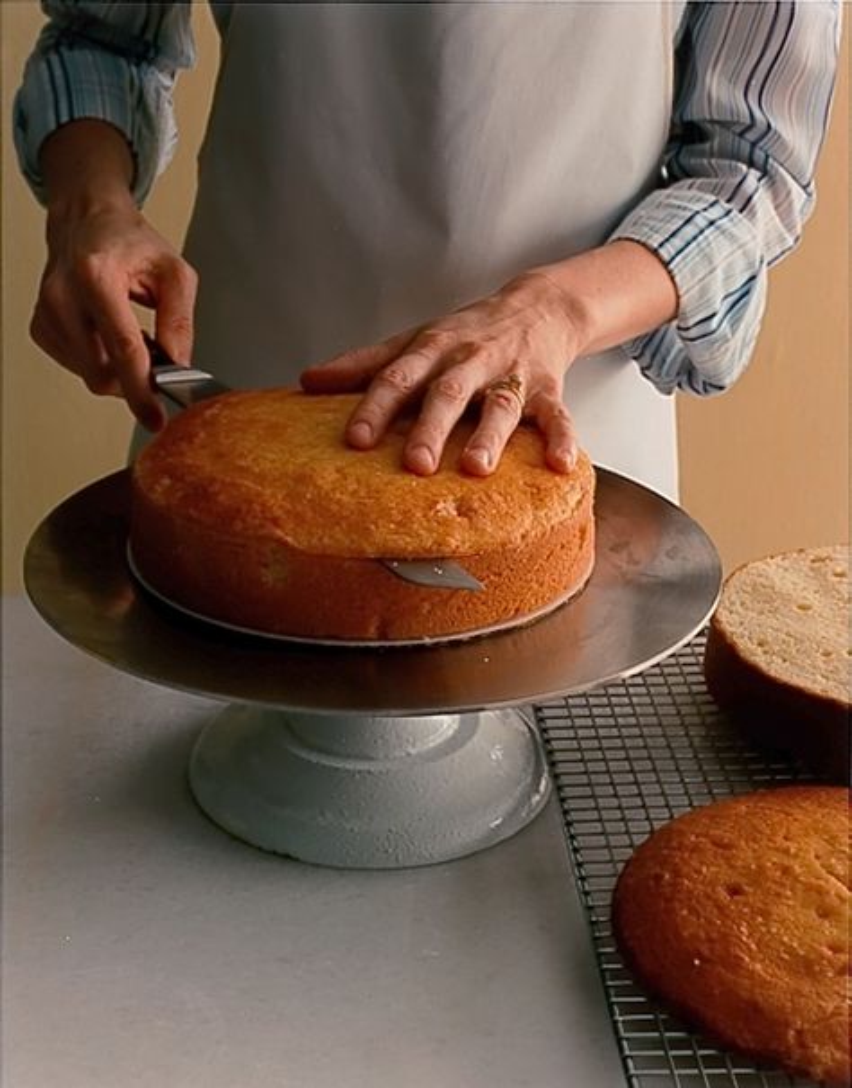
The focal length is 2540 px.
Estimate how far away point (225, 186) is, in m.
1.30
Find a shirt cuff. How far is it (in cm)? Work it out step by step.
Location: (701, 288)
Edges: (687, 182), (707, 394)
Apparent size = √((707 - 687)² + (394 - 182)²) = 213 px
True size ≈ 10.1 cm
Distance from the camera = focal length · true size / apparent size = 2540 · 10.1 / 213 = 120.4 cm
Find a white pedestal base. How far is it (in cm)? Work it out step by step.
Location: (369, 784)
Edges: (189, 777), (545, 788)
Apparent size = √((545 - 189)² + (788 - 777)²) = 356 px
True size ≈ 16.3 cm
Distance from the camera = focal length · true size / apparent size = 2540 · 16.3 / 356 = 116.3 cm
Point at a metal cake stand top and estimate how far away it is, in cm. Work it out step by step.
Location: (387, 680)
Edges: (42, 615), (705, 621)
Apparent size = √((705 - 42)² + (621 - 615)²) = 663 px
True size ≈ 27.9 cm
Distance from the camera = focal length · true size / apparent size = 2540 · 27.9 / 663 = 106.9 cm
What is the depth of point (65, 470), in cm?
134.1
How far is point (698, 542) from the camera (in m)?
1.12
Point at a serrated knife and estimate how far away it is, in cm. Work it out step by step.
Location: (211, 387)
Edges: (142, 333), (480, 588)
Apparent size = √((480 - 142)² + (588 - 333)²) = 423 px
True size ≈ 20.0 cm
Distance from the camera = focal length · true size / apparent size = 2540 · 20.0 / 423 = 120.1 cm
